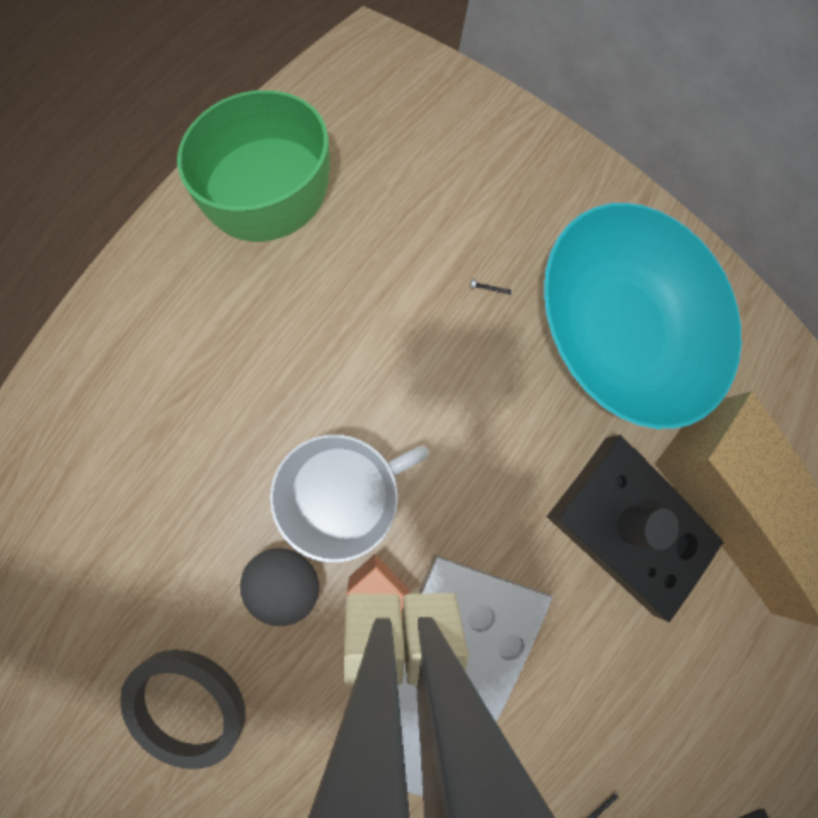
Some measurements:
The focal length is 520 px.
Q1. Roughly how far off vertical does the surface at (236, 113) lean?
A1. approximately 2°

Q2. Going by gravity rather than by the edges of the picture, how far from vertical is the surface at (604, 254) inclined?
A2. approximately 51°

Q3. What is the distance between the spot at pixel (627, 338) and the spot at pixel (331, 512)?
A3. approximately 11 inches

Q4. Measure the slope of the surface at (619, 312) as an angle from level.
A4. approximately 0°

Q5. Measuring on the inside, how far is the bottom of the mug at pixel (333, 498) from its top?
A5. approximately 3 inches

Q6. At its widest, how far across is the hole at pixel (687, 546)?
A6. approximately 1 inch

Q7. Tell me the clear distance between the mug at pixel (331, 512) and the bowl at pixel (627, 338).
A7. approximately 5 inches

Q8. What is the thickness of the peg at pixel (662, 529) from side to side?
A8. approximately 1 inch

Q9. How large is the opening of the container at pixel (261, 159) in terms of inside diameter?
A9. approximately 4 inches

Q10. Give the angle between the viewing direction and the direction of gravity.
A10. approximately 9°

